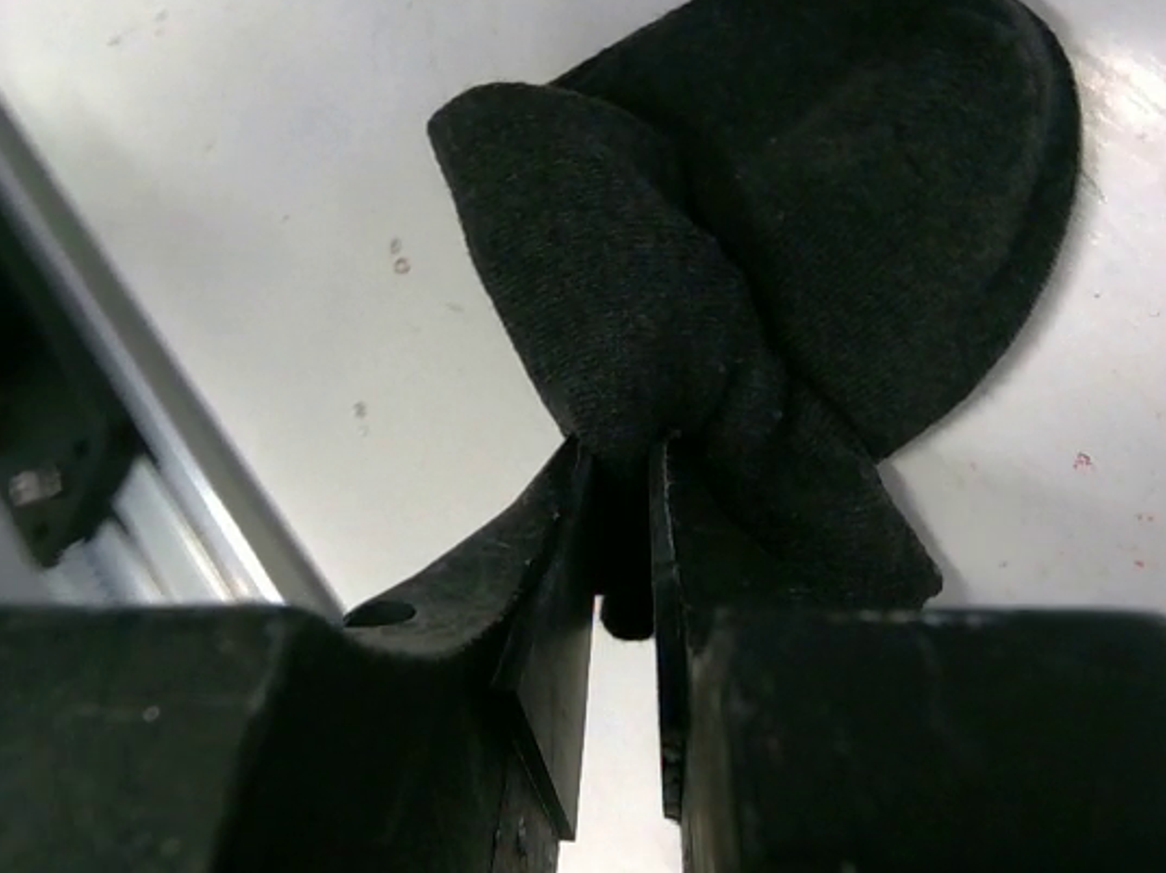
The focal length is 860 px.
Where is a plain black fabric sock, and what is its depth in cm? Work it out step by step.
Position in the image: (765, 233)
Edges: (551, 412), (1076, 176)
Apparent size = sqrt((1076 - 551)**2 + (412 - 176)**2) = 576 px
True size ~ 8.9 cm
Distance from the camera = focal length * true size / apparent size = 860 * 8.9 / 576 = 13.3 cm
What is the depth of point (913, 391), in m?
0.139
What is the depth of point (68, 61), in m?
0.269
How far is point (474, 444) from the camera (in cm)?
19.5
